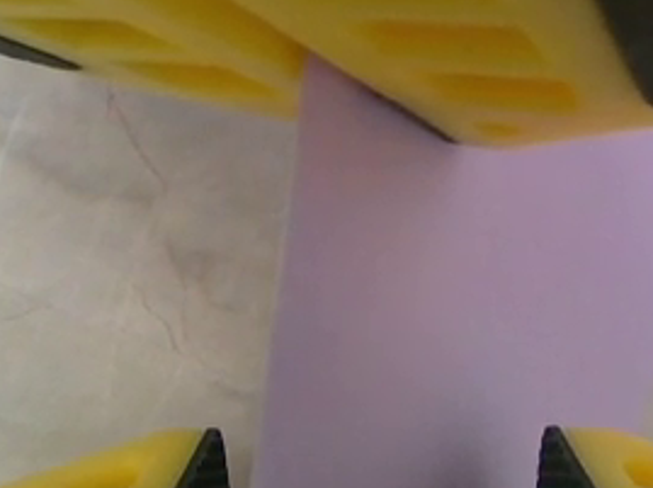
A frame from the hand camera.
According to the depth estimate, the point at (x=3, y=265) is twelve centimetres from the camera.
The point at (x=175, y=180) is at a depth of thirteen centimetres.
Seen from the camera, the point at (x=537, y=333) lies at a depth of twelve centimetres.
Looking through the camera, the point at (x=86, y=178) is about twelve centimetres away.
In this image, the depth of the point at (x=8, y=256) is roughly twelve centimetres.
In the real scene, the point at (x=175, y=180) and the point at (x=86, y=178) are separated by one centimetre, point to point.
